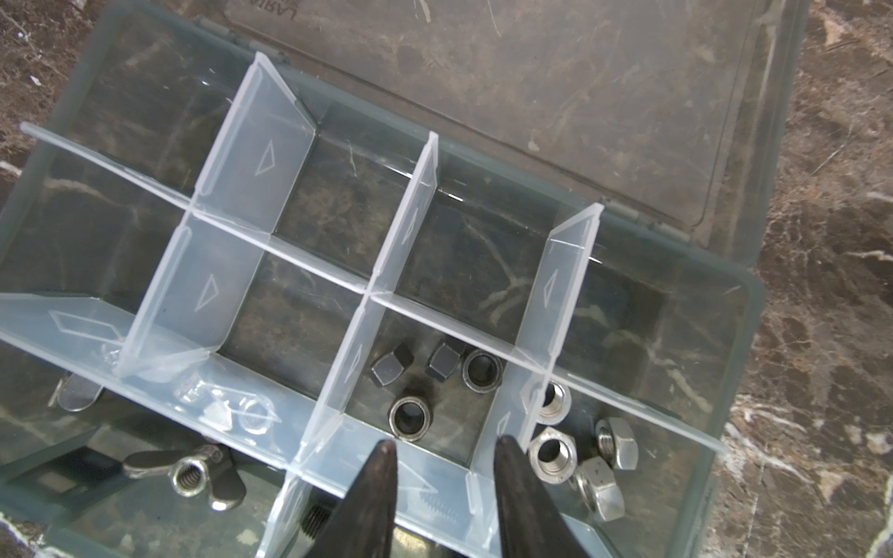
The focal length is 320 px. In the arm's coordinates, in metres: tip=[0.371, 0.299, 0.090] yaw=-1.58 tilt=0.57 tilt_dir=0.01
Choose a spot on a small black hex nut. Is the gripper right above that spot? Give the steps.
Small black hex nut: at (395, 361)
Where the gripper would land: (444, 390)
Gap right in the picture ≈ -0.023 m
Gap up in the picture ≈ 0.018 m
Picture right, in the arm's axes = (cos(yaw), sin(yaw)) = (cos(-1.58), sin(-1.58)) = (-0.009, -1.000)
Picture up, in the arm's axes = (-sin(yaw), cos(yaw)) = (1.000, -0.009)
Move = gap right × picture right + gap up × picture up = -0.023 × (-0.009, -1.000) + 0.018 × (1.000, -0.009) = (0.018, 0.023) m
New position = tip + move = (0.371, 0.299) + (0.018, 0.023) = (0.389, 0.322) m
Length of the move = √(0.018² + 0.023²) = 0.029 m
Lined up (within 0.02 m)? 0.029 ≥ 0.02, so no
